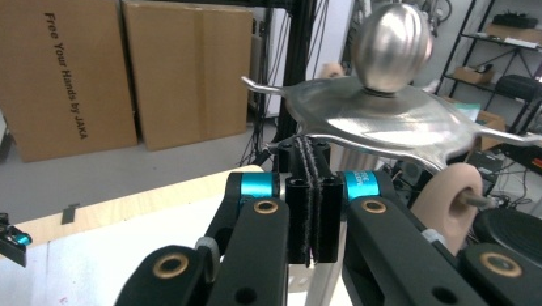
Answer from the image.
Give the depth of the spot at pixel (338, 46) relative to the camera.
229.7 cm
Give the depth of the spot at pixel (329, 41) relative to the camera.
222.7 cm
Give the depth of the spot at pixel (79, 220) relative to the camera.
56.8 cm
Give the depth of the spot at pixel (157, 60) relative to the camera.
164.3 cm
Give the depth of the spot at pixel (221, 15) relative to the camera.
169.9 cm
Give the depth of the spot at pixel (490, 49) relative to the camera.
254.9 cm
